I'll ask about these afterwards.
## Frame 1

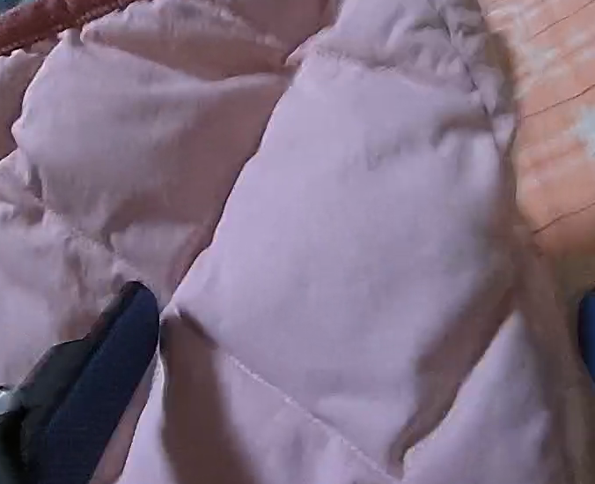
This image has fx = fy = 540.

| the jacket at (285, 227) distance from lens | 0.116 m |
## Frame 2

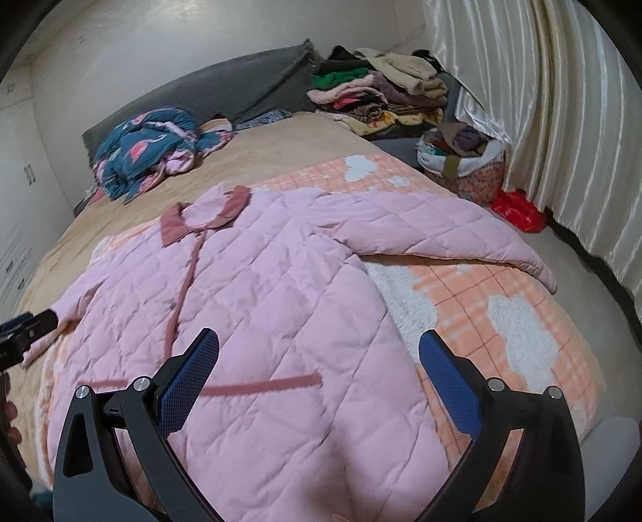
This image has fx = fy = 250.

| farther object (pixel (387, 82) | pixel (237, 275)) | Pixel (387, 82) |
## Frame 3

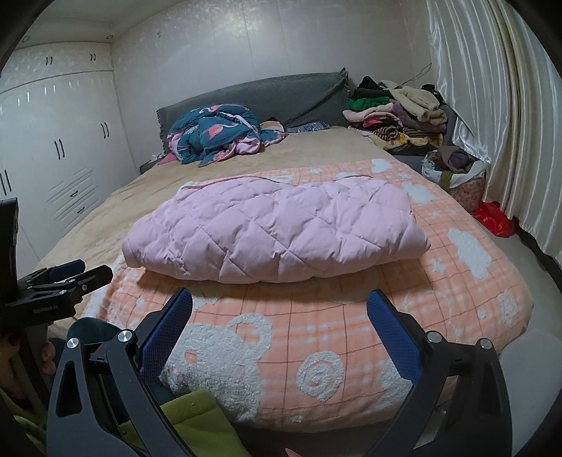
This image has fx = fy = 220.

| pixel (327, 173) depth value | 0.773 m |
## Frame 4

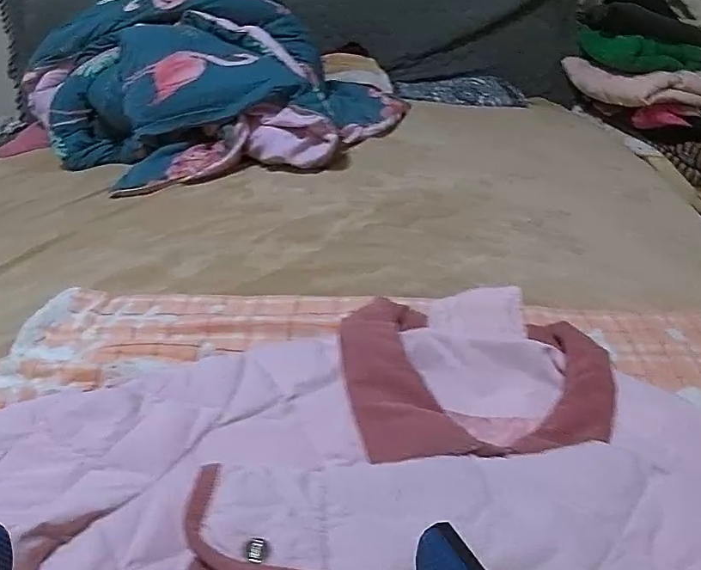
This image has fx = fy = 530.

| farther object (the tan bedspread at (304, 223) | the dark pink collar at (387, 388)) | The tan bedspread |
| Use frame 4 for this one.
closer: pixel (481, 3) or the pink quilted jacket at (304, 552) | The pink quilted jacket at (304, 552) |
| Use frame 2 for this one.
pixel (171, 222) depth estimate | 0.474 m |
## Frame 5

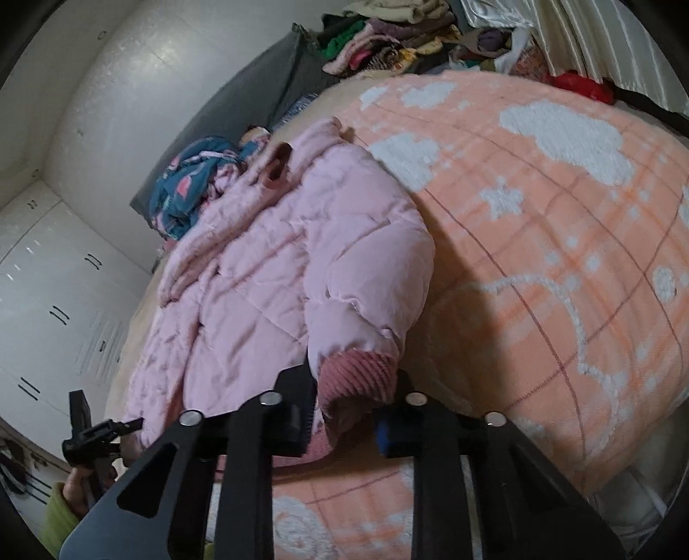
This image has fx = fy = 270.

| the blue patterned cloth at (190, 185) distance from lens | 1.122 m |
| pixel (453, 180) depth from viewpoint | 0.195 m |
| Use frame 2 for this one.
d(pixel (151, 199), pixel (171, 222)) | 0.487 m |
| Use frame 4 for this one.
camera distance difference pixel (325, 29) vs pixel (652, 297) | 1.033 m |
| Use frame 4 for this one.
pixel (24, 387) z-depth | 0.410 m |
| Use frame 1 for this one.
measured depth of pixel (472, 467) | 0.090 m |
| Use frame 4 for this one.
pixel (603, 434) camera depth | 0.343 m |
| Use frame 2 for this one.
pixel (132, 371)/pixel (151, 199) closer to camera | Pixel (132, 371) |
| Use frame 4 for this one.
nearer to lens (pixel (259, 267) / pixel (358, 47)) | Pixel (259, 267) |
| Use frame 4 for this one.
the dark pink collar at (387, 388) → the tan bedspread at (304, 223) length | 0.399 m |
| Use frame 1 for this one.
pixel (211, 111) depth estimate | 0.138 m |
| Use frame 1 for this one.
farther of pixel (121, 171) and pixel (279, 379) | Pixel (121, 171) |
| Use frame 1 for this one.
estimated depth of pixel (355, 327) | 0.105 m |
